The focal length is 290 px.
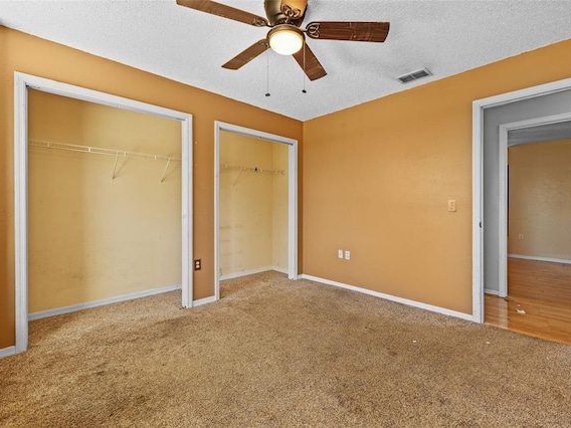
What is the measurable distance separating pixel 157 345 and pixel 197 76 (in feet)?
8.84

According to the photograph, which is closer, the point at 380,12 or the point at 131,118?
the point at 380,12

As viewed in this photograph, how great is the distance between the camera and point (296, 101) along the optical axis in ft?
12.5

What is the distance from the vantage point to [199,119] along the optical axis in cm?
344

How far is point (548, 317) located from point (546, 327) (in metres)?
0.31

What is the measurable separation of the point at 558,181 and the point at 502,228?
3482 mm

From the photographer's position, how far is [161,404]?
170 cm

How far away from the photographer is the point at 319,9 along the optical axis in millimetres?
2048

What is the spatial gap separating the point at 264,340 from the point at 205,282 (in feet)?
4.21

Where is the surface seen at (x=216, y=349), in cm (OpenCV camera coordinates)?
(-56, 110, 235)

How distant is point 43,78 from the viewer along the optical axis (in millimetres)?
2466

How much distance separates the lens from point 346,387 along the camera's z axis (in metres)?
1.81

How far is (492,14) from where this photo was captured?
204 centimetres

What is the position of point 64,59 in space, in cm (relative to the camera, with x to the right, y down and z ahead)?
(-194, -136, 258)

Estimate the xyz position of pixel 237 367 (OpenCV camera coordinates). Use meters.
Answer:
(-0.34, 1.11, 2.07)

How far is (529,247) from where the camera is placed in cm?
609

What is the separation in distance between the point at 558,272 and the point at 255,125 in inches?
223

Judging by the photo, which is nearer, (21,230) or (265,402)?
(265,402)

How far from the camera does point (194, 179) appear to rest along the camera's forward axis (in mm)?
3380

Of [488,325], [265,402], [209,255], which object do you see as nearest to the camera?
[265,402]

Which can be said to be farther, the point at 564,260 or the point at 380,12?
the point at 564,260

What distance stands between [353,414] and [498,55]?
10.5 feet

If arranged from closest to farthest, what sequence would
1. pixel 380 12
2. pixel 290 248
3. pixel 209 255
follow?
1. pixel 380 12
2. pixel 209 255
3. pixel 290 248
